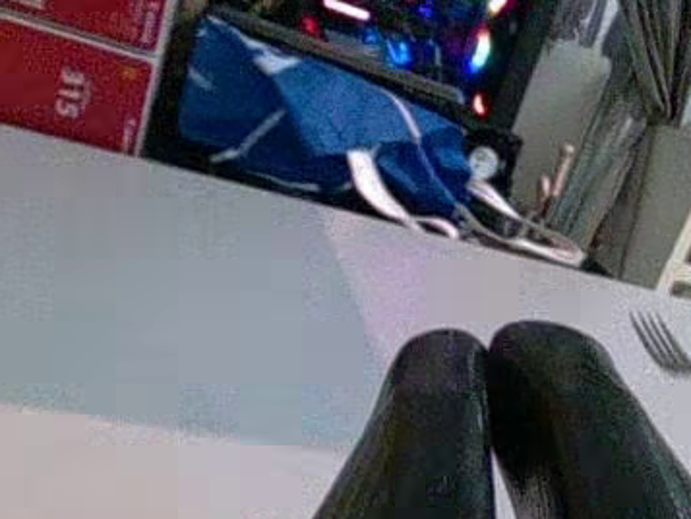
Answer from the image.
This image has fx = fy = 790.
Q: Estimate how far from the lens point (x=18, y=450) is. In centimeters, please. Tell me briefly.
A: About 32.7 cm from the camera.
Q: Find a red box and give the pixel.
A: (x=68, y=0)
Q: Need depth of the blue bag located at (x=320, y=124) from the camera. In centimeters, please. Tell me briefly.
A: Roughly 85.0 cm.
